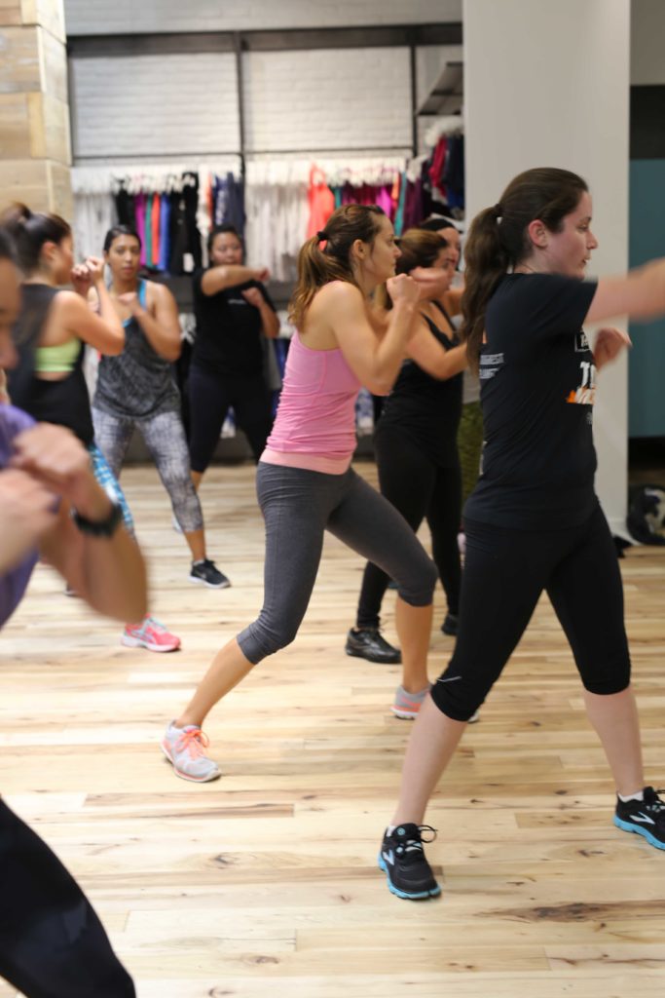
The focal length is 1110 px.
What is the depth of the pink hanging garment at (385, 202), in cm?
820.3
